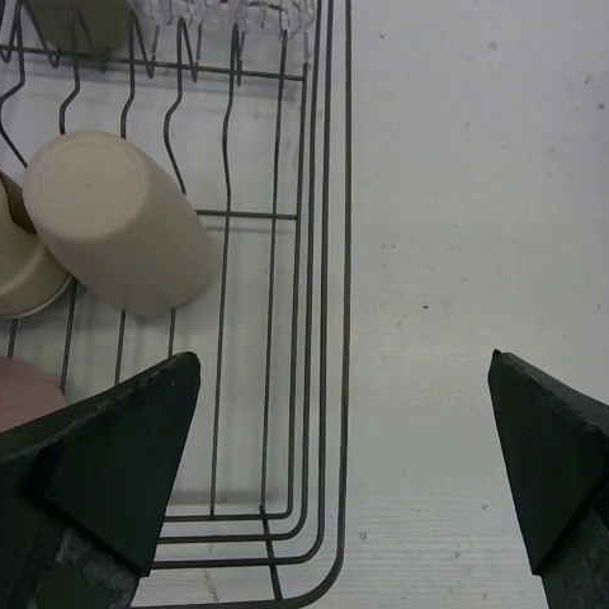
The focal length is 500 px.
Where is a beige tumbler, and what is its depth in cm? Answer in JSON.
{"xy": [114, 218], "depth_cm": 21.0}
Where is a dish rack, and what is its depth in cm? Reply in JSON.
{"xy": [241, 108], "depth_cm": 36.6}
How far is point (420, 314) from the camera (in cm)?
35.5
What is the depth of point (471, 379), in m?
0.35
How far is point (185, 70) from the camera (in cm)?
36.6
